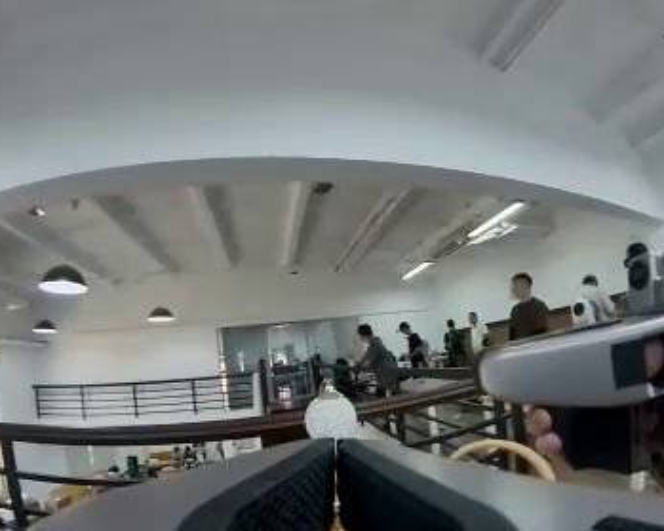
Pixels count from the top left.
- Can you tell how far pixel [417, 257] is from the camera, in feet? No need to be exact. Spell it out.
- Twenty-one feet
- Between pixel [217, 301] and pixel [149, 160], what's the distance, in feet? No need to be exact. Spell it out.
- Seventeen feet
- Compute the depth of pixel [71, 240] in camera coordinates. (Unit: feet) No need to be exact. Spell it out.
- Thirteen feet
